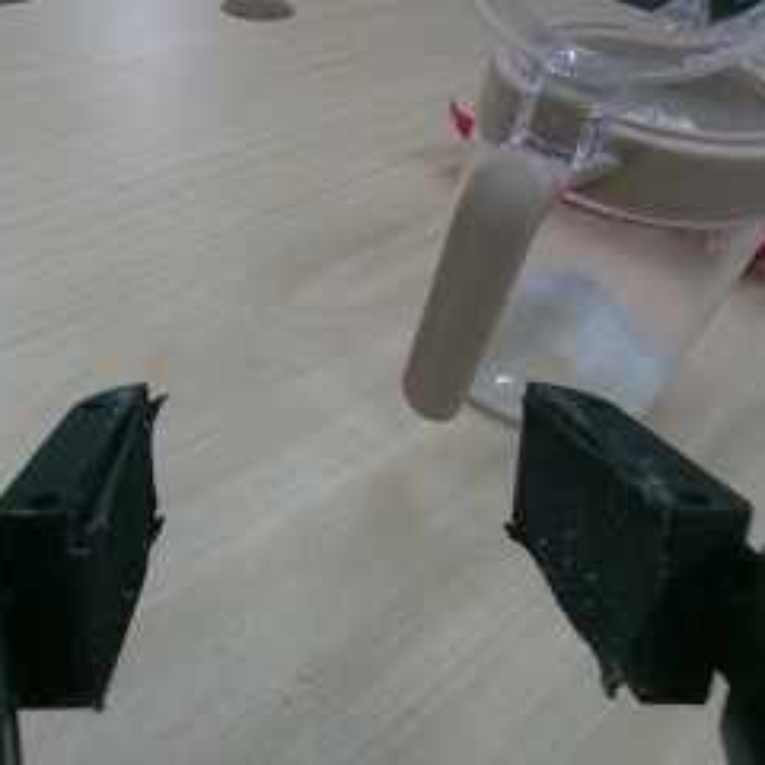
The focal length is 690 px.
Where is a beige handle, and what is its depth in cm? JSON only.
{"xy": [521, 183], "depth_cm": 13.8}
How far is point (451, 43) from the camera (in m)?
0.437
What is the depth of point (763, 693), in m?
0.062
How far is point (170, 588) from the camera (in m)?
0.163
